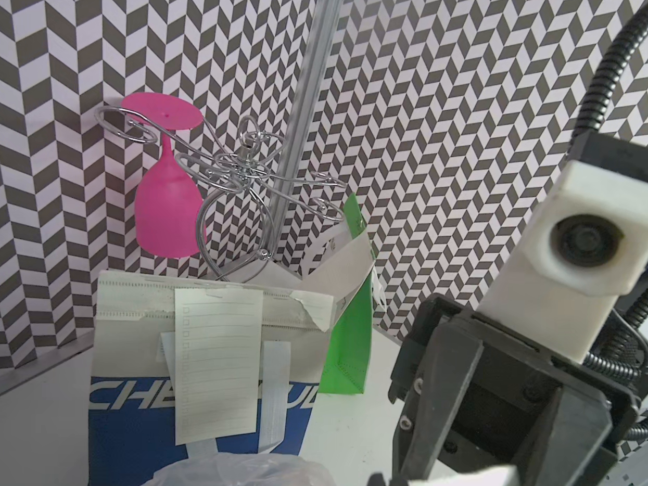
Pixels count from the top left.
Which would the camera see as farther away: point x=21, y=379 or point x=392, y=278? point x=392, y=278
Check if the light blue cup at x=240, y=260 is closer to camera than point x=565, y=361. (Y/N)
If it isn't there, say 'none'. none
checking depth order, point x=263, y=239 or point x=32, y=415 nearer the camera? point x=32, y=415
